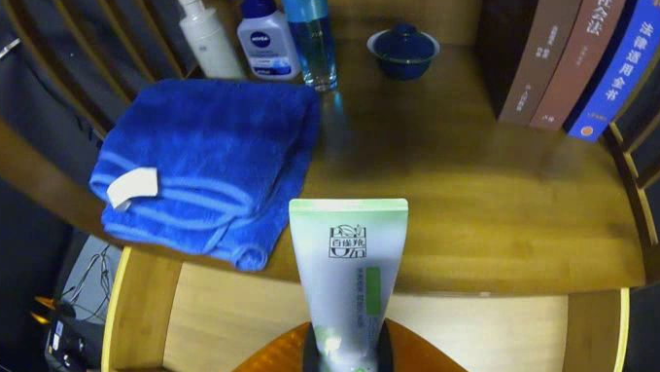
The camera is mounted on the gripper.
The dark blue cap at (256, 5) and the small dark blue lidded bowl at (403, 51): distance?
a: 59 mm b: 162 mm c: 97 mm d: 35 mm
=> b: 162 mm
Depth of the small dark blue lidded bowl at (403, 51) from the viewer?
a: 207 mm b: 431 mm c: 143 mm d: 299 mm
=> d: 299 mm
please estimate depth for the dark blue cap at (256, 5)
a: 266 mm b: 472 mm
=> a: 266 mm
